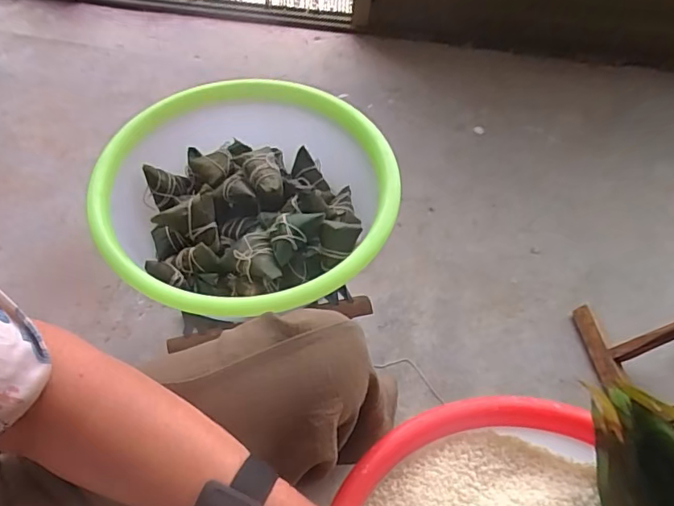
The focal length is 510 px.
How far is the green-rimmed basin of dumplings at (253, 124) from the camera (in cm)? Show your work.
Opposite edges: (85, 199), (402, 199)
Physical size ≈ 41.2 cm
Size in the image = 402 - 85 = 317 px
Depth = focal length * physical size / size in the image = 510 * 41.2 / 317 = 66.3 cm
